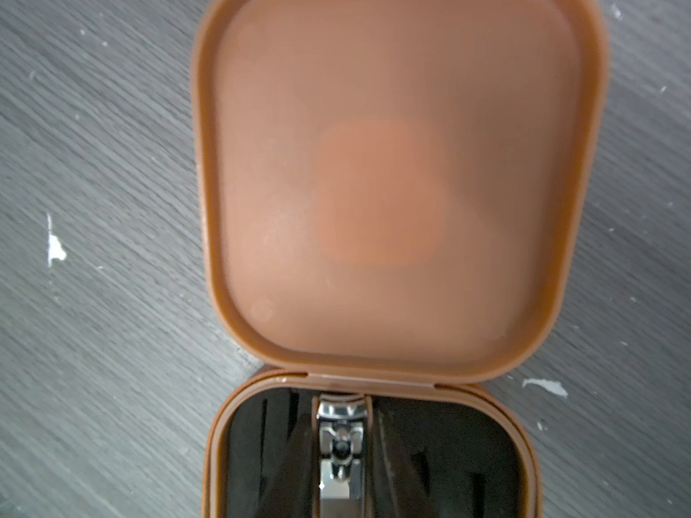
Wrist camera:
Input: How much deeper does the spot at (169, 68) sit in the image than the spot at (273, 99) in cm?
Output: 2.5
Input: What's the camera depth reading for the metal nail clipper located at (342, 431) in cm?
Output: 7.8
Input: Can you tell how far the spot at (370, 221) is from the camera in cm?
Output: 9.0
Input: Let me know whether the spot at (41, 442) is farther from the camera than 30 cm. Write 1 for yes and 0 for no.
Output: 0
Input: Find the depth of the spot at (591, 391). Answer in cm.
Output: 10.2
